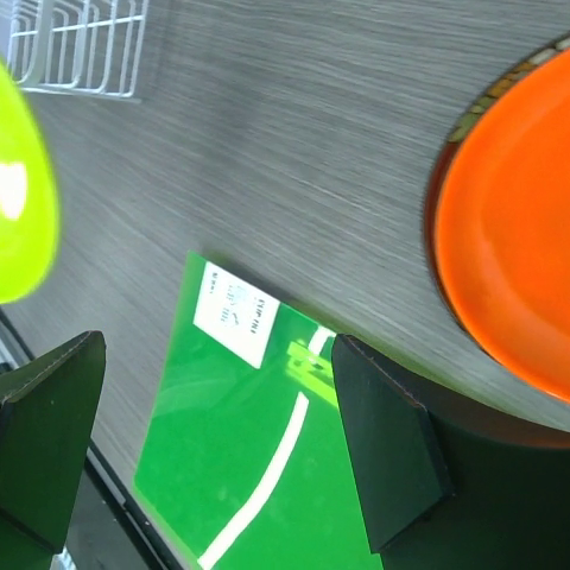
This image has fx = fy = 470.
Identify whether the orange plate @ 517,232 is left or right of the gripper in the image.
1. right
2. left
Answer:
1. right
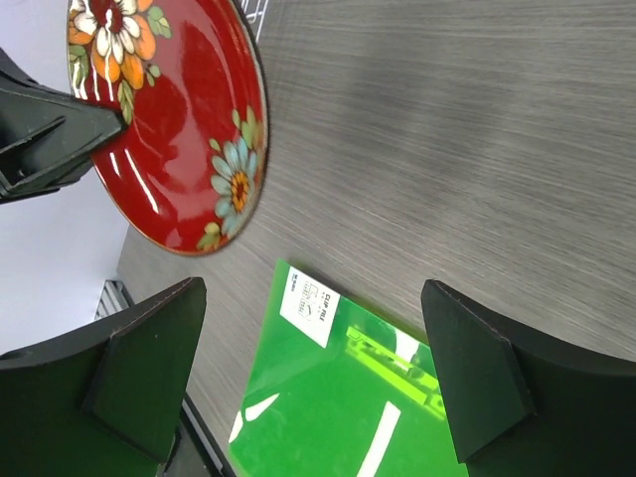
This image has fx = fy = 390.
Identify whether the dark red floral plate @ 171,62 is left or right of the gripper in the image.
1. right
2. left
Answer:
2. left
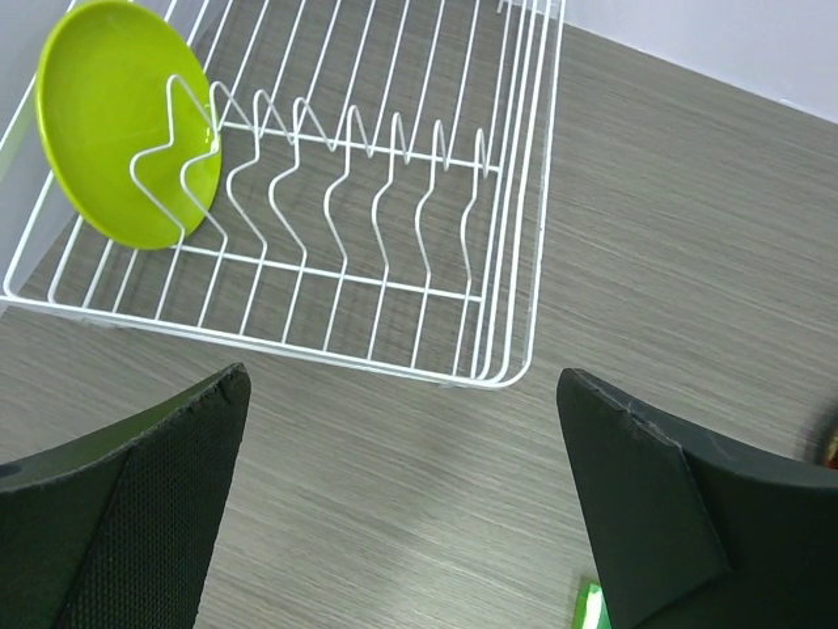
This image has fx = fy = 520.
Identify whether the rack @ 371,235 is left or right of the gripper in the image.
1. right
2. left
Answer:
2. left
